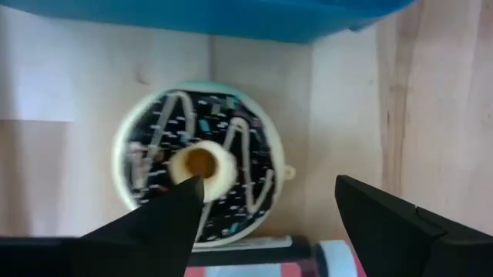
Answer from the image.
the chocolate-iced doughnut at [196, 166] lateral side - Left.
